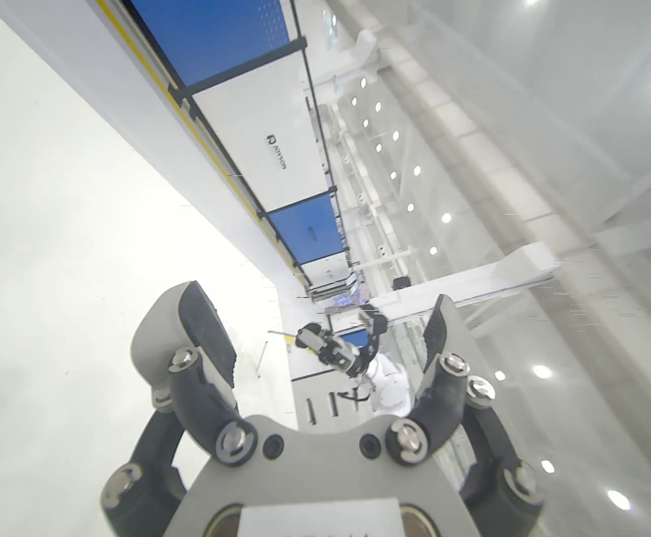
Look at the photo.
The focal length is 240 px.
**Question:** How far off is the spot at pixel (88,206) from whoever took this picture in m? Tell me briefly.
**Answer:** About 0.30 metres.

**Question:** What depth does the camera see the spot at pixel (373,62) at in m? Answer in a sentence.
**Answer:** The camera is 5.00 metres from the spot at pixel (373,62).

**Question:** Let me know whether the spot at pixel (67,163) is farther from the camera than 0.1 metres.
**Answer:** Yes.

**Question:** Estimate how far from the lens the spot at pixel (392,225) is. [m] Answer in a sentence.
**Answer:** That's 6.04 metres.

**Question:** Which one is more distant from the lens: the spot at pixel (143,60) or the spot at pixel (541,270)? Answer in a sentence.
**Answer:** The spot at pixel (541,270) is the more distant one.

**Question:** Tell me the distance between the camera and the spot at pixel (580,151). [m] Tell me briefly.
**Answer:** About 2.98 metres.

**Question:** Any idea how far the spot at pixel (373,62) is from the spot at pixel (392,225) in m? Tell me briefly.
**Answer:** 3.58 metres

